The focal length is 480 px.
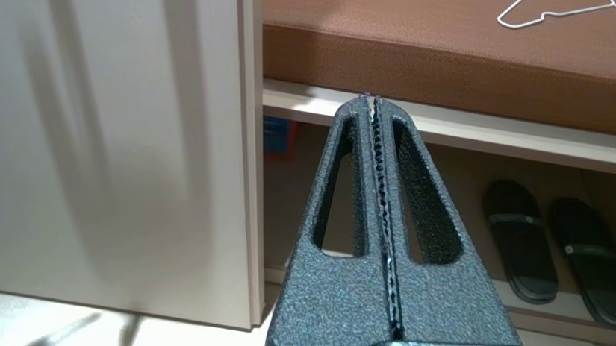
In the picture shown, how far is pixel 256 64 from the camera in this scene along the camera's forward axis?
19.85 inches

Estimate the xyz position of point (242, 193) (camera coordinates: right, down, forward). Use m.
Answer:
(-0.080, 0.024, 0.605)

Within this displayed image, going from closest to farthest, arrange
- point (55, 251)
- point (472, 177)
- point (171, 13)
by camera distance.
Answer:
point (171, 13), point (55, 251), point (472, 177)

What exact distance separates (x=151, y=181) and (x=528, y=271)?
62.3cm

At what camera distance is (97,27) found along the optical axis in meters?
0.476

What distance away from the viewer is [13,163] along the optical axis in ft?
2.073

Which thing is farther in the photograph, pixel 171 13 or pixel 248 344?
pixel 248 344

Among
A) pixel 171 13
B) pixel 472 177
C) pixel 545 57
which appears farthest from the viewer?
pixel 472 177

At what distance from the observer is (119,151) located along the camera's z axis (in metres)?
0.586

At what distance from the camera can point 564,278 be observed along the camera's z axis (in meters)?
0.828

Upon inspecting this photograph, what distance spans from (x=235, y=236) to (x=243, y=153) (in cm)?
14.9

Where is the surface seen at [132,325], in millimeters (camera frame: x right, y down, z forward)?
(-294, 255, 844)

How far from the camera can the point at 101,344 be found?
32.44 inches

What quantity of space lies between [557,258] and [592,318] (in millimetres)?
111

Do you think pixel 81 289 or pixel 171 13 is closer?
pixel 171 13

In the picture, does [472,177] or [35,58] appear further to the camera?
[472,177]

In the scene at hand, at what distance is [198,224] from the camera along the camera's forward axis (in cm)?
65.8

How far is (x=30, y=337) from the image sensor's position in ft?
2.731

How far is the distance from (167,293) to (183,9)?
0.497 metres

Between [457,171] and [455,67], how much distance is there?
458mm

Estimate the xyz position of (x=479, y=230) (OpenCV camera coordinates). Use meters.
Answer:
(0.326, 0.109, 0.916)

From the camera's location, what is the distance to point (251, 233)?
2.167 feet

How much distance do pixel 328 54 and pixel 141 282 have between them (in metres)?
0.465
